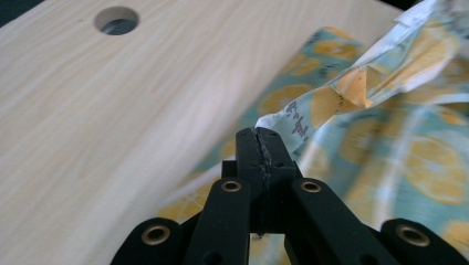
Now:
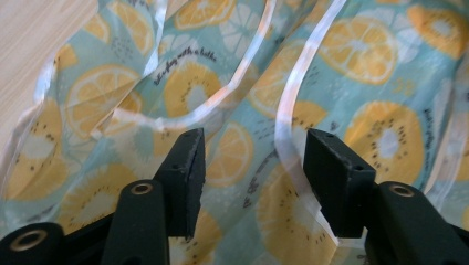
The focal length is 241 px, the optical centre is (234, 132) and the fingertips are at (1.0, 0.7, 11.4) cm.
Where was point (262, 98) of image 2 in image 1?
[358, 212]
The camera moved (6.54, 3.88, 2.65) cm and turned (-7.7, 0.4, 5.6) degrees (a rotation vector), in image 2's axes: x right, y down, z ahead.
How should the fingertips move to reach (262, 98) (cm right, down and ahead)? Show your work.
In image 1: (358, 212)
Lens distortion: small
With the camera's turn undone = (358, 212) rotated by (7.7, -0.4, -5.6) degrees = (357, 165)
Disparity in x = 357 - 262 = 95 px
Pixels from centre = 357 - 234 = 123 px
Depth = (focal length × move right - pixels from centre × move ahead) / disparity = (241 × 6.54 - 123 × 2.65) / 95 = (1576.14 - 325.95) / 95 = 1250.19 / 95 = 13.2 cm
Right of the camera = (x - centre x) × depth / focal length = (262 - 234) × 13.2 / 241 = 1.5 cm
Down from the camera = (y - centre y) × depth / focal length = (98 - 132) × 13.2 / 241 = -1.9 cm
Offset = (right, down, depth) - fingertips = (1.5, -1.9, 13.2) - (1.0, 0.7, 11.4) = (0.5, -2.6, 1.8) cm
Between the fingers? no
